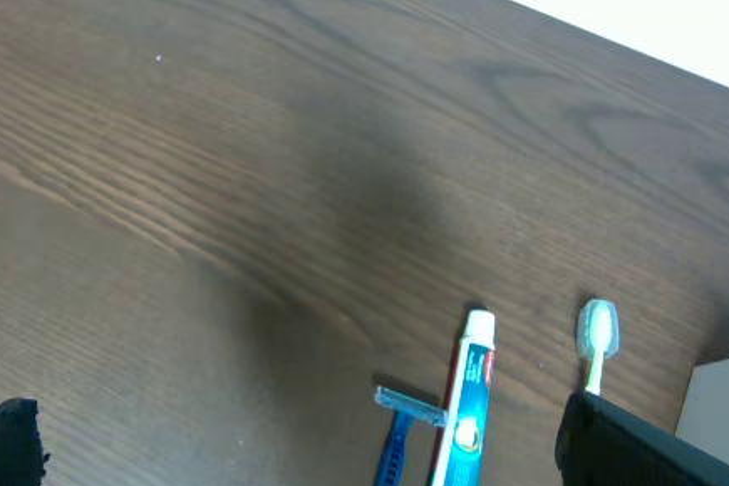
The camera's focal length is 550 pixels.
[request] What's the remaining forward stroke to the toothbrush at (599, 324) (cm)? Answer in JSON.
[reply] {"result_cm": 21.5}
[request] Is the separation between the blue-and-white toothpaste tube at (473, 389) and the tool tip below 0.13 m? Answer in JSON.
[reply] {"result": false}
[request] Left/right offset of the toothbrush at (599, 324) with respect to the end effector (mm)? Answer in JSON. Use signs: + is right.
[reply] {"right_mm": 198}
